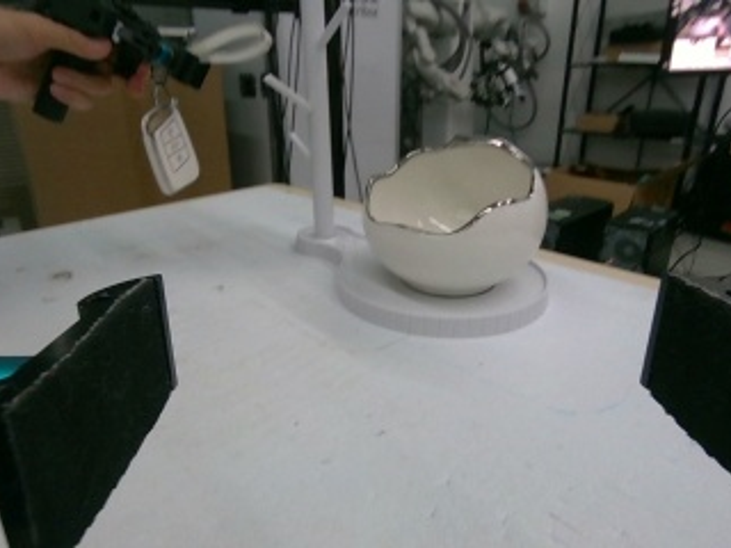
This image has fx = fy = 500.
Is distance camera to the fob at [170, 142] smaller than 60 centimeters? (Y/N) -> Y
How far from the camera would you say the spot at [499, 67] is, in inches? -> About 115.2 inches
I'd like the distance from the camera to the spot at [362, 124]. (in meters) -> About 2.335 meters
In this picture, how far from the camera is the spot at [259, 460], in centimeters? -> About 23.2 centimeters
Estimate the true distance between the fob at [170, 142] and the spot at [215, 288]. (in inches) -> About 4.8 inches
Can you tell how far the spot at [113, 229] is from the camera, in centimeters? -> About 58.0 centimeters
